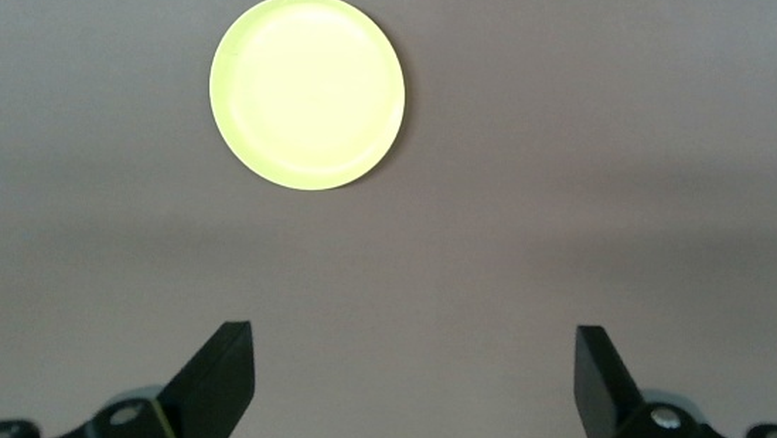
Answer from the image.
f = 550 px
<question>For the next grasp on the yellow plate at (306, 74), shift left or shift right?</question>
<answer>left</answer>
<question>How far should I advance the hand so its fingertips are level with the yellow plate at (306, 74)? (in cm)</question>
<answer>37.2</answer>
